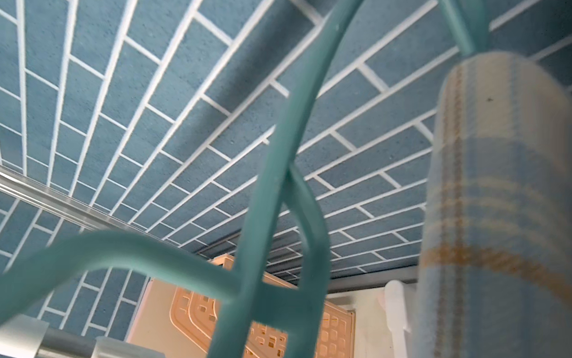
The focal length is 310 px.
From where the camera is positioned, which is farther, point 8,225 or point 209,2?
point 8,225

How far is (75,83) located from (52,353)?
0.271 meters

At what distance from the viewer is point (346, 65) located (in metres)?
0.274

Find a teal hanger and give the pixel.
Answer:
[265,199]

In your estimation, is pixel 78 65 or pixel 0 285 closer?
pixel 0 285

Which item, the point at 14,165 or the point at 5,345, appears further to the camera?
the point at 14,165

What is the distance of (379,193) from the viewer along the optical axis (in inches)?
15.74

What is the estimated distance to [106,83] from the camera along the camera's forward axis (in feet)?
1.031

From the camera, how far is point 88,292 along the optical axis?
20.81 inches

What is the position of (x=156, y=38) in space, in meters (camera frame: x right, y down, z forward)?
(-0.116, -0.115, 0.271)

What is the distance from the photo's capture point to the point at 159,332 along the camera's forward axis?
49.2 centimetres

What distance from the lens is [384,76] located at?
0.915ft

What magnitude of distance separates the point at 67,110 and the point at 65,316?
1.222ft

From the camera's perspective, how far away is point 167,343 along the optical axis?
49.0 cm

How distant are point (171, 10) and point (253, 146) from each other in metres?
0.155

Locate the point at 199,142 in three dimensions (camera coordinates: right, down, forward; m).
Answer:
(-0.107, -0.040, 0.370)

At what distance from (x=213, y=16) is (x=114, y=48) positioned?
0.352 ft

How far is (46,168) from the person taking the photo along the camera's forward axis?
47.3cm
